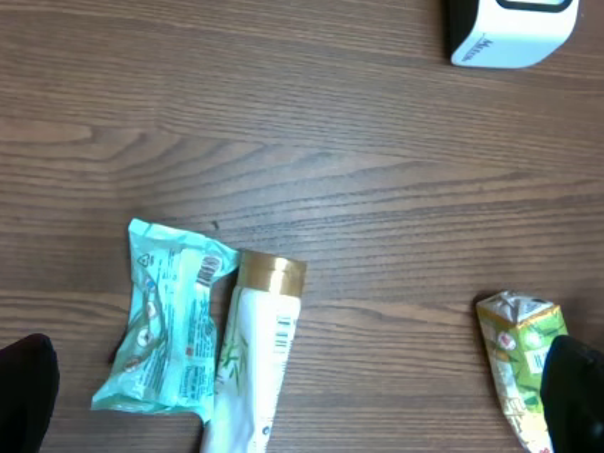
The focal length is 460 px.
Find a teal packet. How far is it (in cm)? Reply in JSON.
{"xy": [158, 382], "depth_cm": 30.4}
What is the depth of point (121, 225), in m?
0.34
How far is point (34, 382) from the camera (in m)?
0.09
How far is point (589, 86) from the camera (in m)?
0.44
